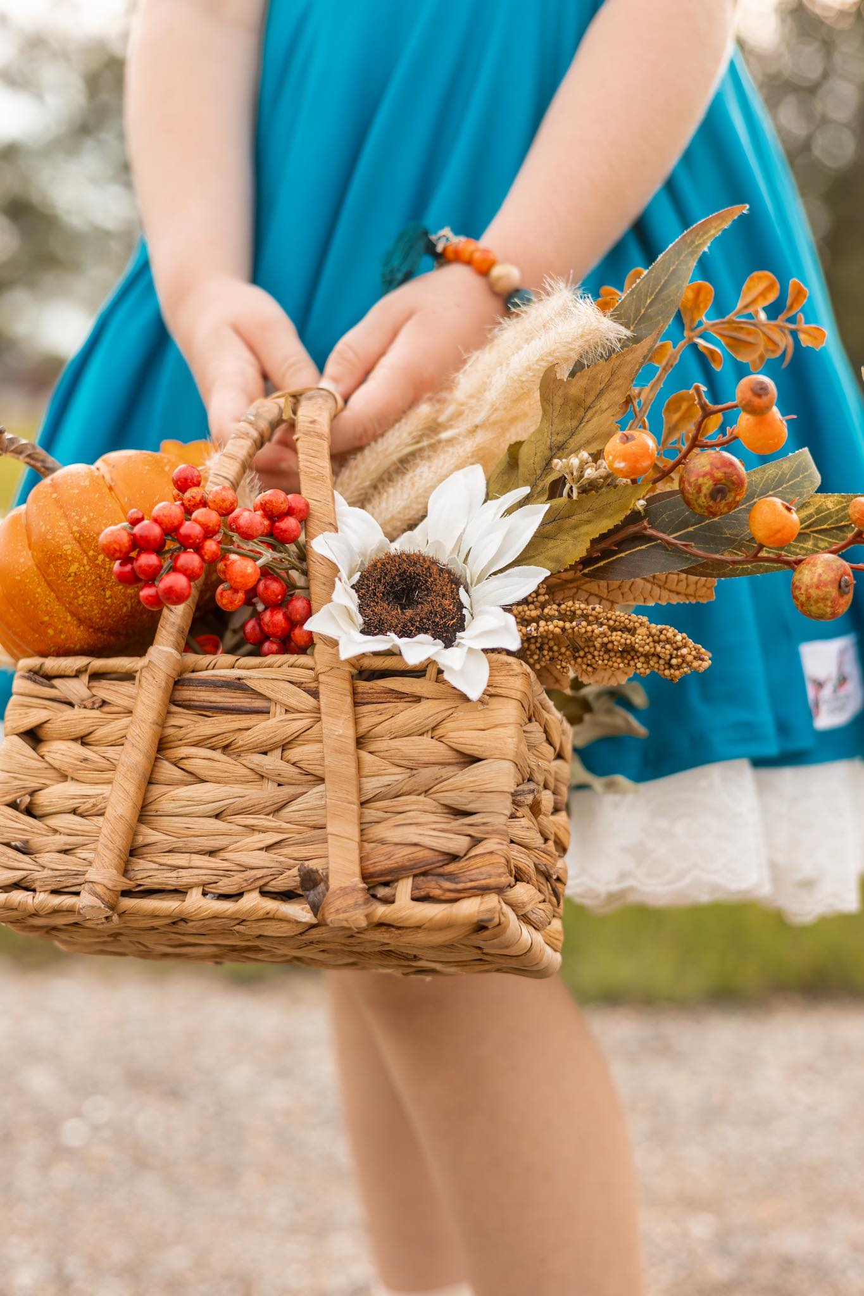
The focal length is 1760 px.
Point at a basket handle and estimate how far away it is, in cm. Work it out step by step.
Pixel: (326, 667)
Opposite edges: (109, 916), (307, 392)
Size in pixels = √((307 − 109)² + (916 − 392)²) = 560 px
Real size ≈ 19.9 cm
Depth = focal length × real size ÷ size in pixels = 1760 × 19.9 ÷ 560 = 62.5 cm
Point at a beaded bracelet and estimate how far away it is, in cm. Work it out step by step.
Pixel: (451, 253)
Opposite edges: (392, 248), (532, 294)
Size in pixels = √((532 − 392)² + (294 − 248)²) = 147 px
Real size ≈ 6.4 cm
Depth = focal length × real size ÷ size in pixels = 1760 × 6.4 ÷ 147 = 76.6 cm
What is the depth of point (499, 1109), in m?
0.769
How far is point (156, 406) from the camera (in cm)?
89.5
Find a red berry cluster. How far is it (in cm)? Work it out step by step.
Pixel: (226, 547)
Opposite edges: (109, 526), (311, 607)
Size in pixels = √((311 − 109)² + (607 − 526)²) = 218 px
Real size ≈ 7.8 cm
Depth = focal length × real size ÷ size in pixels = 1760 × 7.8 ÷ 218 = 63.0 cm
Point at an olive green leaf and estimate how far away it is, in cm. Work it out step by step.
Pixel: (704, 528)
Opposite edges: (592, 574), (815, 468)
Size in pixels = √((815 − 592)² + (574 − 468)²) = 247 px
Real size ≈ 9.0 cm
Depth = focal length × real size ÷ size in pixels = 1760 × 9.0 ÷ 247 = 64.1 cm
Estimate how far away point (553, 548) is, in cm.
64.1
